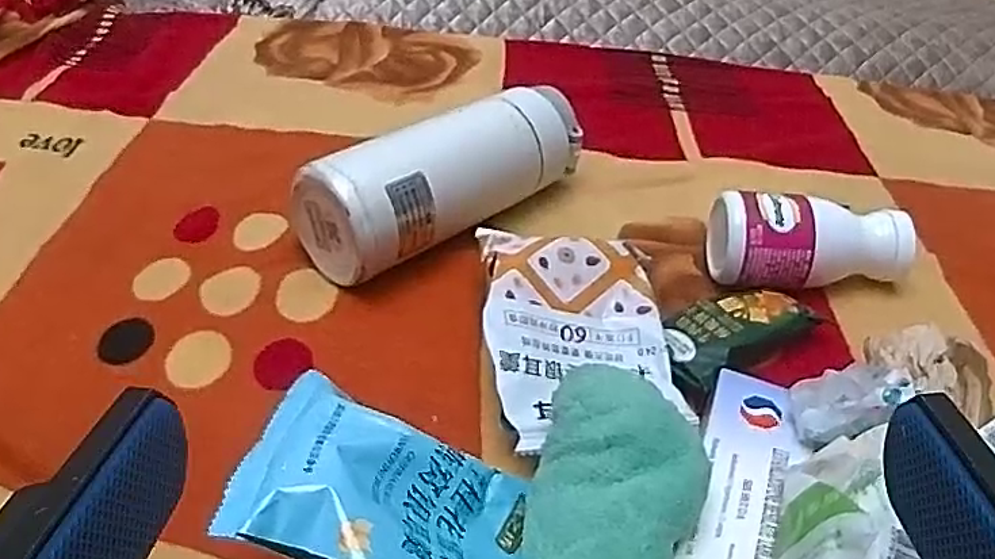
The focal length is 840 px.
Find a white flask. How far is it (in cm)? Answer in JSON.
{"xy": [370, 202], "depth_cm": 38.2}
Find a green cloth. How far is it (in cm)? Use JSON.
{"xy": [617, 489], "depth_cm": 25.2}
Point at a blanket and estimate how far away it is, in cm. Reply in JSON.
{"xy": [8, 196], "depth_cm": 45.1}
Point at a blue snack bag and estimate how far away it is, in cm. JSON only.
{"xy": [347, 489], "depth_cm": 22.1}
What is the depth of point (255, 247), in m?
0.431
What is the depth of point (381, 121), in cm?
57.3
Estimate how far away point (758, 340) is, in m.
0.364
